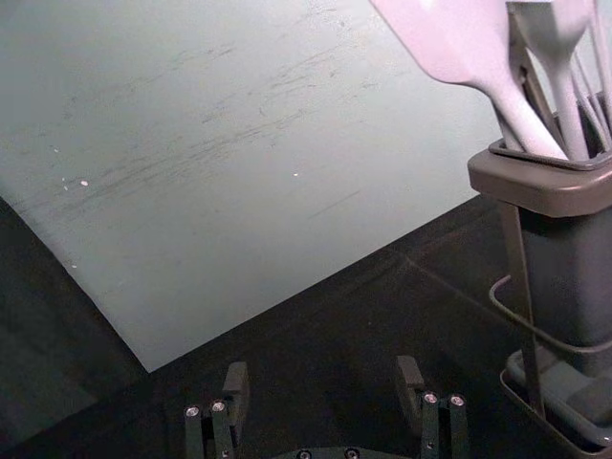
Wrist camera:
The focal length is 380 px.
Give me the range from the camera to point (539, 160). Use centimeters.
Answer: approximately 19.7 centimetres
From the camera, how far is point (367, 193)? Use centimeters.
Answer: approximately 76.8 centimetres
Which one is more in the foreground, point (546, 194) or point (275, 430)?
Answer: point (546, 194)
